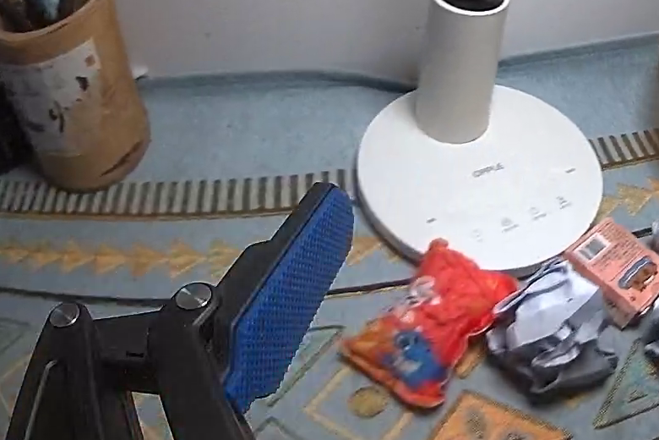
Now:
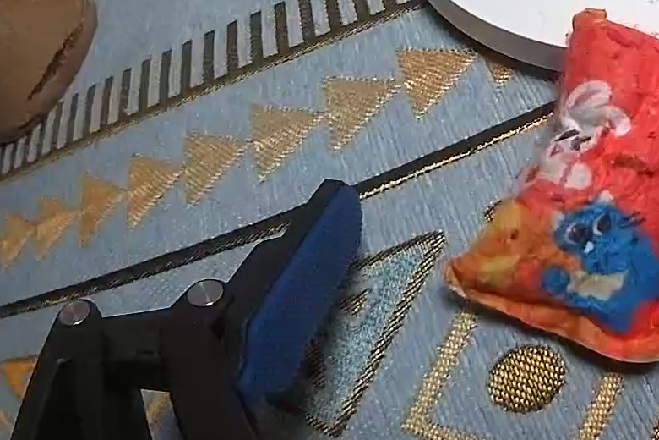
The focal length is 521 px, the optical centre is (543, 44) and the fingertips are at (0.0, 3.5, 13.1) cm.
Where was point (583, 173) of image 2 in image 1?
[411, 316]
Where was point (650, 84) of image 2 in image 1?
[455, 285]
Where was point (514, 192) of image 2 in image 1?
[382, 316]
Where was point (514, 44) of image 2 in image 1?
[401, 245]
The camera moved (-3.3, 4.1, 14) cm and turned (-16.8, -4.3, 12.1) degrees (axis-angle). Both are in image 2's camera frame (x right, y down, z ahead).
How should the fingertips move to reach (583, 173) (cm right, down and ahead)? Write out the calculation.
Match in image 1: (411, 316)
Lens distortion: too large to triangulate
Depth by eye ~ 11.1 cm
Right of the camera = (x - centre x) * depth / focal length = (583 - 543) * 11.1 / 521 = 0.9 cm
Down from the camera = (y - centre y) * depth / focal length = (173 - 44) * 11.1 / 521 = 2.7 cm
From the fingertips = (right, down, depth) - fingertips = (0.9, 2.7, 11.1) - (0.0, 3.5, 13.1) = (0.9, -0.8, -2.0) cm
Would closing now pinch that exact spot? maybe
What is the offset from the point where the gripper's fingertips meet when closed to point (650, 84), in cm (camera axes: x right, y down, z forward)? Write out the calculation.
Match in image 1: (455, 285)
Lens distortion: too large to triangulate
Depth by eye ~ 12.5 cm
Right of the camera = (x - centre x) * depth / focal length = (650 - 543) * 12.5 / 521 = 2.6 cm
Down from the camera = (y - centre y) * depth / focal length = (84 - 44) * 12.5 / 521 = 1.0 cm
From the fingertips = (right, down, depth) - fingertips = (2.6, 1.0, 12.5) - (0.0, 3.5, 13.1) = (2.6, -2.5, -0.6) cm
Would closing now pinch that exact spot? no
